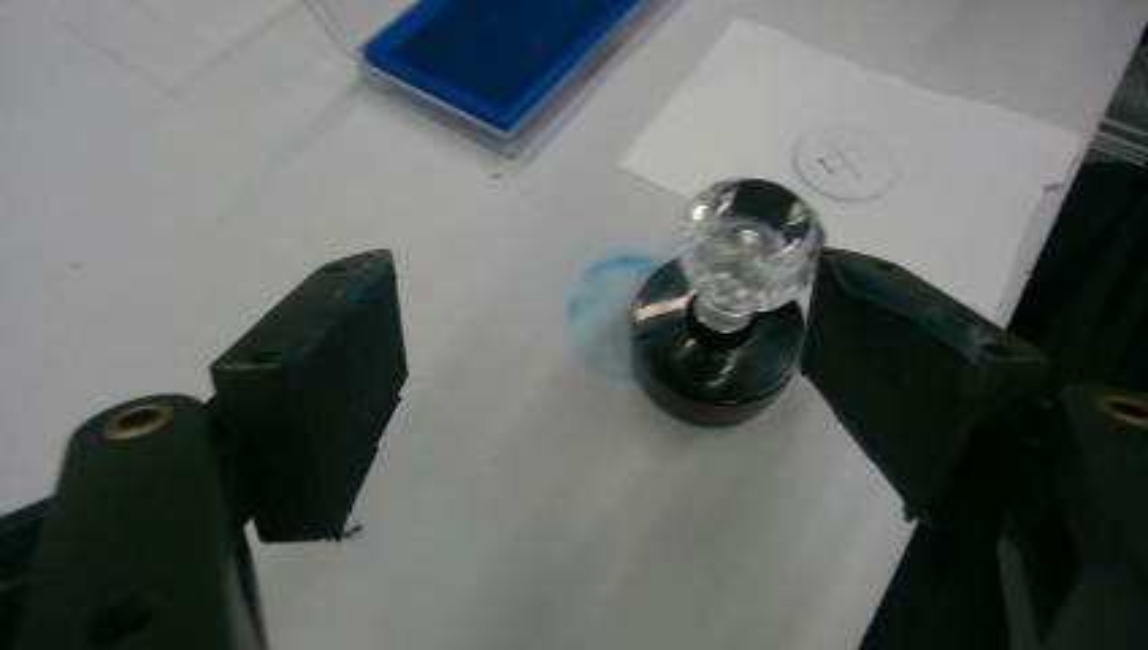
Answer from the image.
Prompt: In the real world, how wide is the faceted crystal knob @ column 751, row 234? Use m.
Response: 0.033 m

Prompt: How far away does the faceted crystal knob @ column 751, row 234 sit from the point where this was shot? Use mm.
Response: 135 mm

